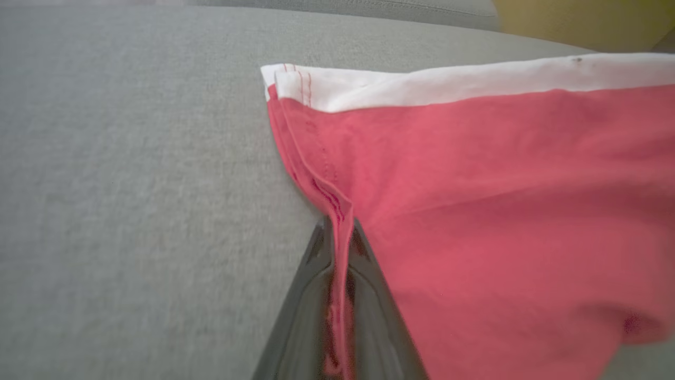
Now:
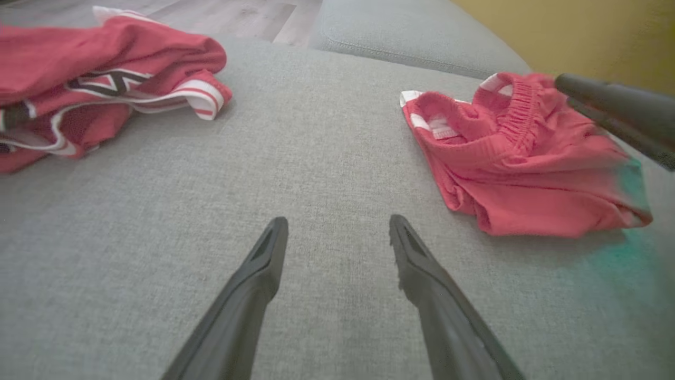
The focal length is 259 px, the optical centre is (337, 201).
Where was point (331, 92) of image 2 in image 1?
[156, 120]
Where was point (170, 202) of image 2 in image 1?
out of view
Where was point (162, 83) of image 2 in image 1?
out of view
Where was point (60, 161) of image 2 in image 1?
out of view
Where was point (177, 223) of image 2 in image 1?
out of view
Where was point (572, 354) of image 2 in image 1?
out of view
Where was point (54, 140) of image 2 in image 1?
out of view
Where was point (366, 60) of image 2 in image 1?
[249, 17]
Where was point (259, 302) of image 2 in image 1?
on the gripper
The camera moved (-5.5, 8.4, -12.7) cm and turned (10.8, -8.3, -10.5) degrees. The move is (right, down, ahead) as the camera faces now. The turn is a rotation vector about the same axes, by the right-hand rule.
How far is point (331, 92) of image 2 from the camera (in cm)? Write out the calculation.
Same point in image 1: (156, 120)
Lens distortion: small
With the camera's turn undone = (156, 120) rotated by (-10.8, 8.3, 10.5) degrees = (225, 151)
Parallax in x = 225 - 331 = -106 px
Pixels from centre = 225 - 337 = -112 px
Depth = (focal length * move right - pixels from centre * move ahead) / parallax = (259 * (-5.5) - (-112) * (-12.7)) / (-106) = (-1424.5 - 1422.4) / (-106) = -2846.9 / (-106) = 26.9 cm
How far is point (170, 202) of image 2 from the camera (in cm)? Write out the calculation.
Same point in image 1: out of view, so can't triangulate
Estimated depth ~ 15.7 cm
